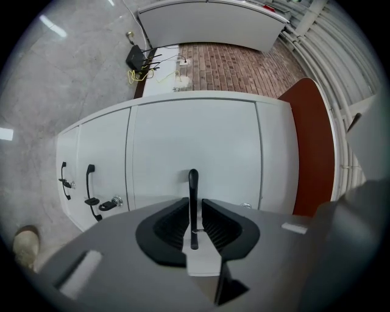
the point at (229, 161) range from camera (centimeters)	11.3
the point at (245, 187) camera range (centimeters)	10.4
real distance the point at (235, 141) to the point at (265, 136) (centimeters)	4.6
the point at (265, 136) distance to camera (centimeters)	11.1
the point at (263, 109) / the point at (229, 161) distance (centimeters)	10.0
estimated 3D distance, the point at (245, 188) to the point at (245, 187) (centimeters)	0.3
